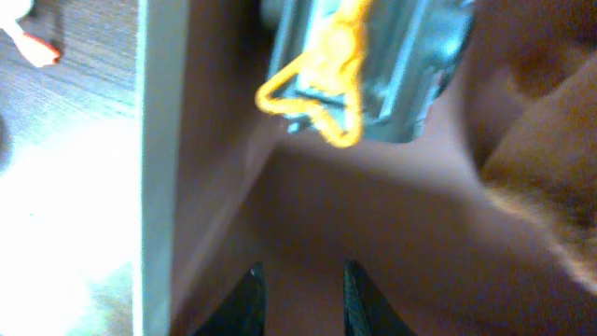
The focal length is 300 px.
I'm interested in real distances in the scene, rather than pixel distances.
- Euclidean the point at column 131, row 39–the point at column 343, row 56: 15cm.
- range the point at column 576, row 21 to the point at column 239, row 210: 17cm.
- the point at column 239, row 210/the point at column 411, row 156 closer to camera: The point at column 411, row 156.
- the point at column 379, row 181 to the point at column 411, row 156 straight line: 2cm.
- the point at column 576, row 21 depth estimate: 11cm.
- the point at column 405, row 180 distance to camera: 15cm.
